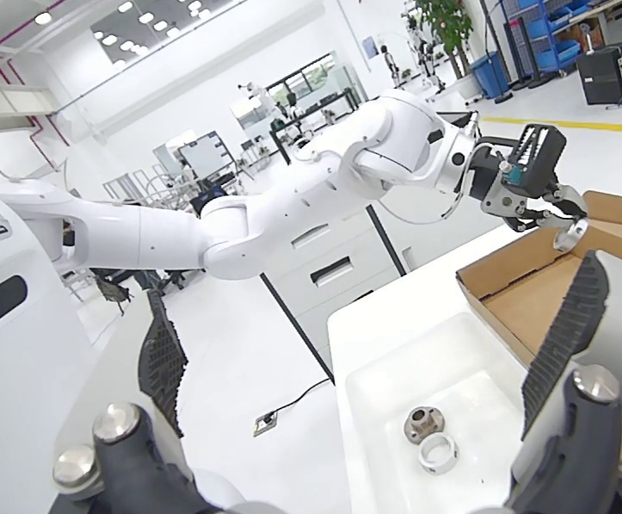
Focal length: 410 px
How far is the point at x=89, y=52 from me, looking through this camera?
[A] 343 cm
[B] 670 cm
B
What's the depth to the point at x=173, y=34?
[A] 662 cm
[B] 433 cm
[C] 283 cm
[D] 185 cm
A
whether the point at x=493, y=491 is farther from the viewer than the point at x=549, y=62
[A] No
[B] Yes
A
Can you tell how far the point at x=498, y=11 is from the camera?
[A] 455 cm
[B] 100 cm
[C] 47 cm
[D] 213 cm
A
